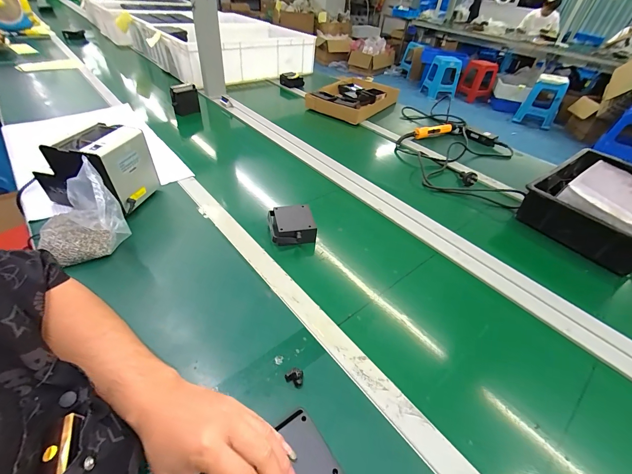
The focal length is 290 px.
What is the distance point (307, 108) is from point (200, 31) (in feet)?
1.592

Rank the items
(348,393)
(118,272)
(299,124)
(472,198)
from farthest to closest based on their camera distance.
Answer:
(299,124) → (472,198) → (118,272) → (348,393)

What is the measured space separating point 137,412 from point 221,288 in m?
0.240

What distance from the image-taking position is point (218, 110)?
3.895 ft

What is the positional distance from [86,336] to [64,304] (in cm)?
5.4

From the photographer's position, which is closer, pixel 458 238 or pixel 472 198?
pixel 458 238

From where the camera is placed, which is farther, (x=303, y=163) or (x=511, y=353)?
(x=303, y=163)

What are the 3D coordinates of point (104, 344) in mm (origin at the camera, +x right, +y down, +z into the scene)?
(-237, 120, 324)

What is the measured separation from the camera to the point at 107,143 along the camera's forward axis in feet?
1.806

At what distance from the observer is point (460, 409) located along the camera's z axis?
1.588 feet

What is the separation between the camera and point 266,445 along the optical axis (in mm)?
279

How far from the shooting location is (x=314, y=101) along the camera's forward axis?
3.868 ft

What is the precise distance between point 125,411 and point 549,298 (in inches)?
26.81

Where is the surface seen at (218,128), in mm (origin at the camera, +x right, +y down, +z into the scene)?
(-447, -497, 1321)

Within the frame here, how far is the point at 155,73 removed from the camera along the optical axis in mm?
1577

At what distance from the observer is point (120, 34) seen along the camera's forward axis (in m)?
1.725

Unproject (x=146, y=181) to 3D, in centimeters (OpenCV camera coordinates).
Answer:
(-38.8, -12.7, 65.8)

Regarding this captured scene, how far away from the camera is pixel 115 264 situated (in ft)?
1.739

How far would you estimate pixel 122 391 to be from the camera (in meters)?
0.298

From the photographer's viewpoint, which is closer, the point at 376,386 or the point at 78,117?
the point at 376,386

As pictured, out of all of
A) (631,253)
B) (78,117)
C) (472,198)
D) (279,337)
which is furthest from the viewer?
(78,117)

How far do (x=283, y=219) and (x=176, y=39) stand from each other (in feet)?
3.553

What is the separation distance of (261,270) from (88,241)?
316mm
